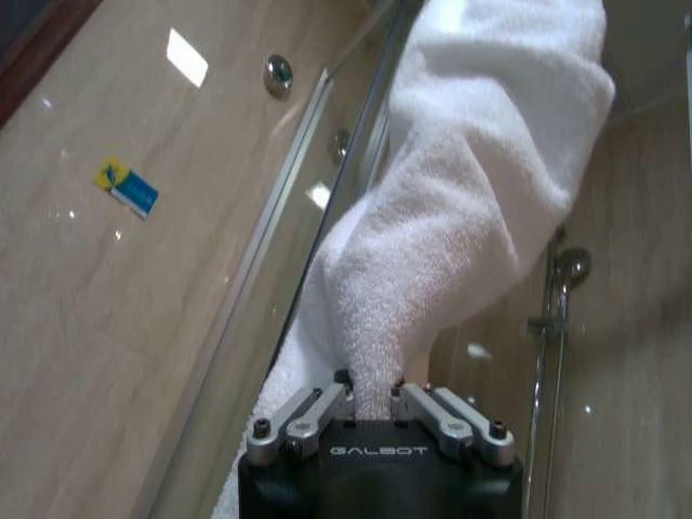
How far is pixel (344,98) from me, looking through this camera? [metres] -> About 1.158 metres.
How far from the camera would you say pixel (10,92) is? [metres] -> Approximately 0.736 metres.
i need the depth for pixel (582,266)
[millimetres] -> About 1111 millimetres from the camera.
